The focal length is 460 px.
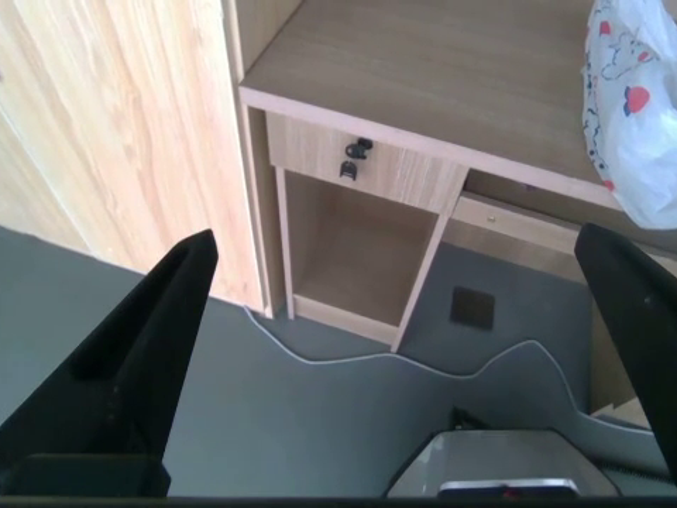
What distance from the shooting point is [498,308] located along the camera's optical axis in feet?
3.868

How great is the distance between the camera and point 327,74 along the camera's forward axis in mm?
608

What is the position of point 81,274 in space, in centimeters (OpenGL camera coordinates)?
(-66.8, -5.4, -119.9)

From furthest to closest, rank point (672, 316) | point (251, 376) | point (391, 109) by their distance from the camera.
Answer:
1. point (251, 376)
2. point (391, 109)
3. point (672, 316)

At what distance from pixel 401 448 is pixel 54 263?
3.276 ft

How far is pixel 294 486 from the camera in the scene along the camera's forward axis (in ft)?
3.078

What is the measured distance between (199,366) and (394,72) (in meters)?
0.793

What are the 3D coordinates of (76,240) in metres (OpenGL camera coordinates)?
(-0.602, 0.030, -1.065)

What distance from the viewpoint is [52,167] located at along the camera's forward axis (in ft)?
2.808

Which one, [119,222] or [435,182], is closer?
[435,182]

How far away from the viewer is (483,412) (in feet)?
3.378

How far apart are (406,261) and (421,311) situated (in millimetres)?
148

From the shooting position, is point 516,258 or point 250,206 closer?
point 250,206

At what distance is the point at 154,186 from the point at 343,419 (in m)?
0.626

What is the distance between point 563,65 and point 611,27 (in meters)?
0.150

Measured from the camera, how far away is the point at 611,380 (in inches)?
38.65

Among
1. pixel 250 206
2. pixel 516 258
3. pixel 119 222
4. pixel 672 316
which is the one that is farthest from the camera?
pixel 516 258

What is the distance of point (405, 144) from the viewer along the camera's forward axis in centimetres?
56.6

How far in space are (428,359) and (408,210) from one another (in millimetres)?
367

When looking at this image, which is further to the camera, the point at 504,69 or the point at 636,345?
the point at 504,69

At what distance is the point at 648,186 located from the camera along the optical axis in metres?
0.452

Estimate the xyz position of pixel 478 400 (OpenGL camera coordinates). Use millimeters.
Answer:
(328, -341, -1045)

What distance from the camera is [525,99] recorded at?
1.995ft
